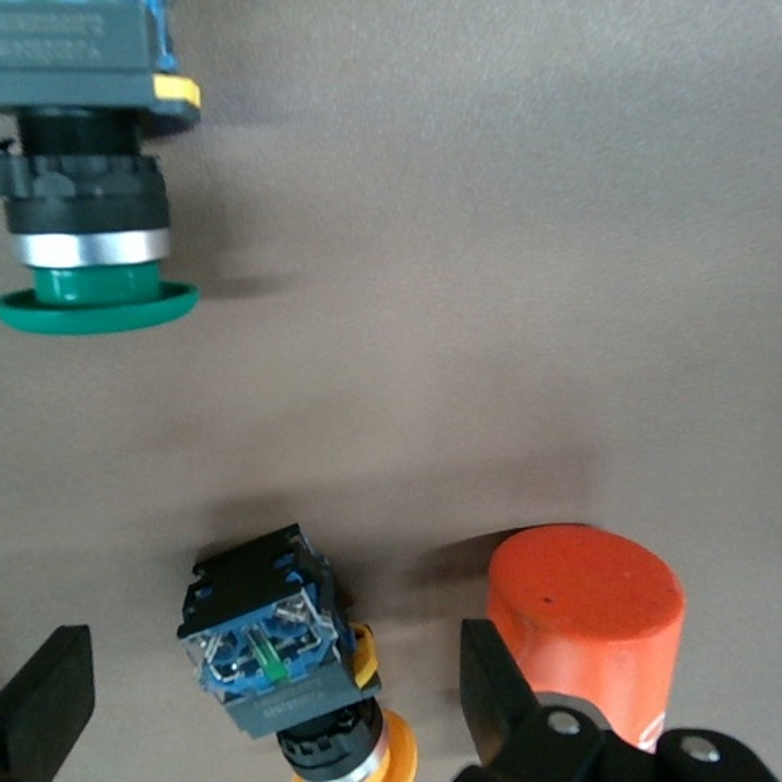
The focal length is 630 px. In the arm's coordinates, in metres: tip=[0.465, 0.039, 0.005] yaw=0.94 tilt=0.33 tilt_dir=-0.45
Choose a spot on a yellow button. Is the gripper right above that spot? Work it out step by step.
Yellow button: at (282, 652)
Going straight down, the gripper lands at: (279, 636)
Error right in the image ≈ 0.000 m
Error up in the image ≈ 0.005 m (measured parallel to the ground, though from here the point appears below the landing spot)
Image right, in the arm's axes = (cos(yaw), sin(yaw)) = (cos(0.94), sin(0.94)) = (0.590, 0.808)
Image up, in the arm's axes = (-sin(yaw), cos(yaw)) = (-0.808, 0.590)
Move = error right * image right + error up * image up = 0.000 * (0.590, 0.808) + 0.005 * (-0.808, 0.590) = (-0.004, 0.003) m
New position = tip + move = (0.465, 0.039) + (-0.004, 0.003) = (0.461, 0.042) m
Distance to move = sqrt((-0.004)^2 + 0.003^2) = 0.005 m
Lined up (within 0.02 m)? 0.005 < 0.02, so yes
